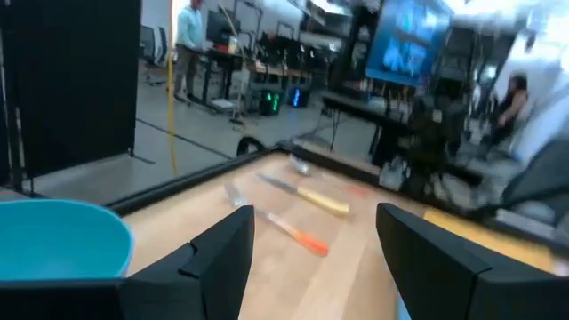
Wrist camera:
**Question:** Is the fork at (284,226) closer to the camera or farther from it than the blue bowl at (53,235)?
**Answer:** farther

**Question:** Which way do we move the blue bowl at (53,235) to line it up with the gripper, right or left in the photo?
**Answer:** right

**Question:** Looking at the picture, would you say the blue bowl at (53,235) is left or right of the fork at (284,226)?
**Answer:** left

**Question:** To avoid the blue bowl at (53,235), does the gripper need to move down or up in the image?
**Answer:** up

